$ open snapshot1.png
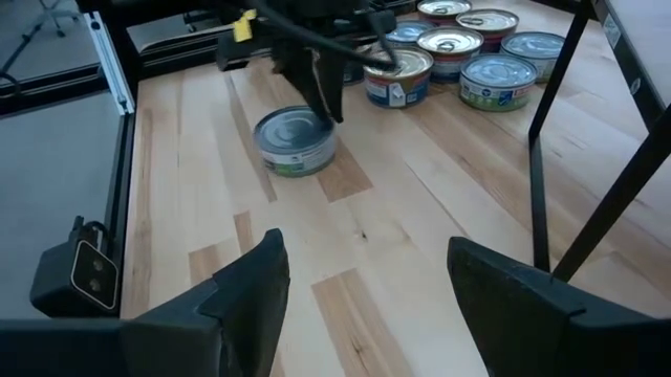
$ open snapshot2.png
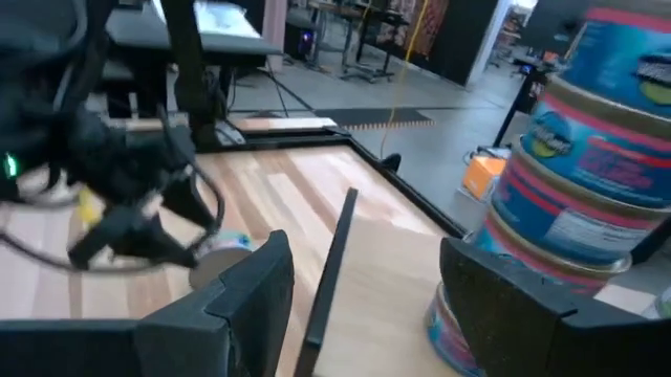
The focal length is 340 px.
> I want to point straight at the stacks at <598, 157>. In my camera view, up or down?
Up
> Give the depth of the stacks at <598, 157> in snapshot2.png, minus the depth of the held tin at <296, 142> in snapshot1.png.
-0.175 metres
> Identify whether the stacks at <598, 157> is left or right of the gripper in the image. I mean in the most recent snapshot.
Right
